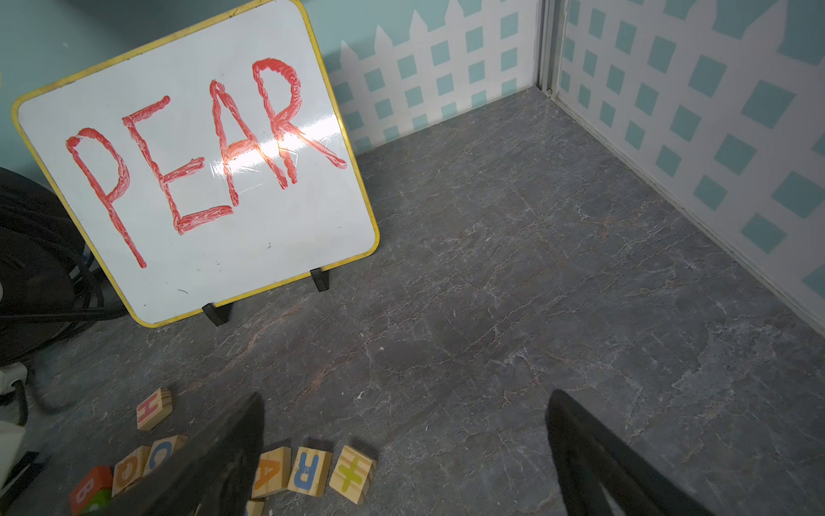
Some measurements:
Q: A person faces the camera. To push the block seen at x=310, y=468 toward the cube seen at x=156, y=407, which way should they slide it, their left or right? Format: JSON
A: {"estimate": "right"}
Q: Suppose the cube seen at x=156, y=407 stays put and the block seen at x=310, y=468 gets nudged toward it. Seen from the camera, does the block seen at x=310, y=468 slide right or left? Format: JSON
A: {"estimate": "left"}
